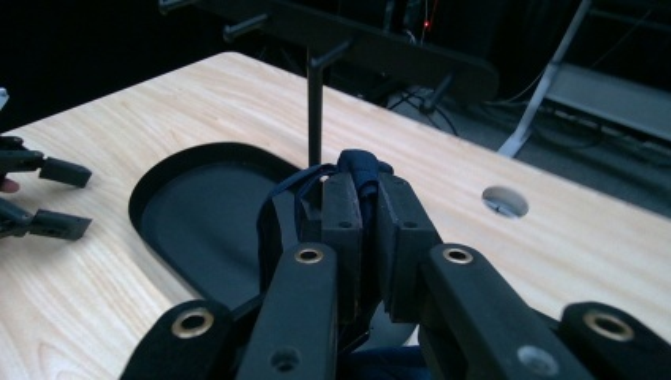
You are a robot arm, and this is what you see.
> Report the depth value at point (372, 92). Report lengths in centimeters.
164.5 centimeters
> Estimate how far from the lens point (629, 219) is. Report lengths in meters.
0.369 meters
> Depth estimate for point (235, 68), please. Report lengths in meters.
0.597 meters
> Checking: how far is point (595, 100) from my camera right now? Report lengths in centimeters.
131.7 centimeters
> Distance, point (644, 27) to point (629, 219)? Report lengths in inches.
59.5 inches
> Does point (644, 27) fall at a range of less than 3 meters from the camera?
yes
